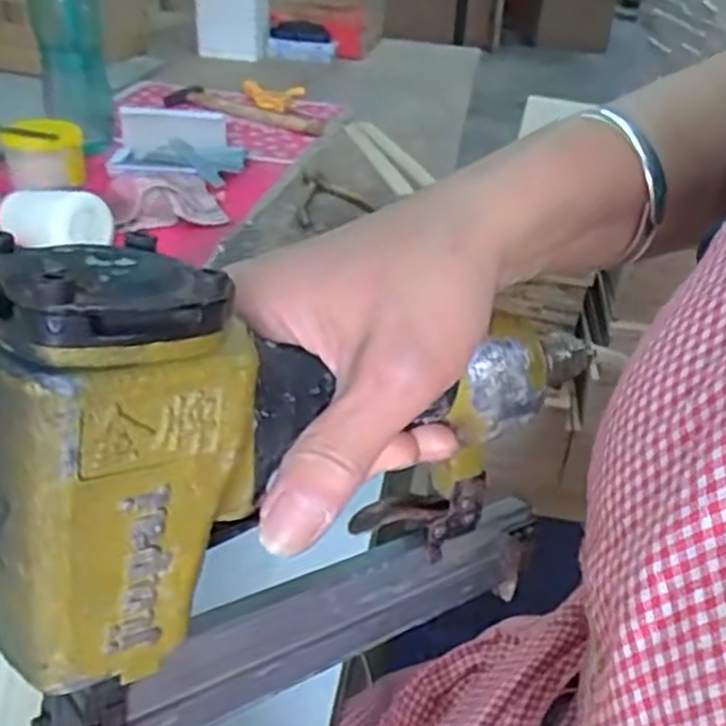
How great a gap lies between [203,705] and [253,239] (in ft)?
1.953

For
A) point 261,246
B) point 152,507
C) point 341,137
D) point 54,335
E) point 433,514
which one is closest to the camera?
point 54,335

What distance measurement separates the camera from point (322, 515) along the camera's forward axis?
22.5cm

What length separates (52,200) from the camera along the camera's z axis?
72.0 cm

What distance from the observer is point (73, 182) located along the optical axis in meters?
0.878

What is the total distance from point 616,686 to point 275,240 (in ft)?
2.291

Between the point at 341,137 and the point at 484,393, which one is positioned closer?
the point at 484,393

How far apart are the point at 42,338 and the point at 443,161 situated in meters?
0.978

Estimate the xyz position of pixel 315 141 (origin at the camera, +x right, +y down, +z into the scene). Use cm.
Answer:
(-6.3, -30.5, 107.9)

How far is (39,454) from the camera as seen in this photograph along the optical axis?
16.9cm

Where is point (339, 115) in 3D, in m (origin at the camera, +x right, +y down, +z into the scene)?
(-0.033, -0.370, 1.166)

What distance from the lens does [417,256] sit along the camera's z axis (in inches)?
8.89

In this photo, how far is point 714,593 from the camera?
0.455 feet

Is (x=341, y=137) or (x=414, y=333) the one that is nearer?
(x=414, y=333)

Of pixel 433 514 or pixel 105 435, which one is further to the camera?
pixel 433 514

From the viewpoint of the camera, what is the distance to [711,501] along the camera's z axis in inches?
5.74

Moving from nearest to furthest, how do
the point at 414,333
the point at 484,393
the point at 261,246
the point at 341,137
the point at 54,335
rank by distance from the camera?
the point at 54,335 < the point at 414,333 < the point at 484,393 < the point at 261,246 < the point at 341,137

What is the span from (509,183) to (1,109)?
41.75 inches

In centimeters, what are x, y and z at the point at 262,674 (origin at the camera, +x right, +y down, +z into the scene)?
(-3.3, 10.3, 26.7)

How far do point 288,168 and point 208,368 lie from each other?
32.60 inches

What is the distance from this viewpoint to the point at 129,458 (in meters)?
0.182

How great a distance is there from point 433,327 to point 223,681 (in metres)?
0.132

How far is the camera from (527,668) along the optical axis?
14.67 inches
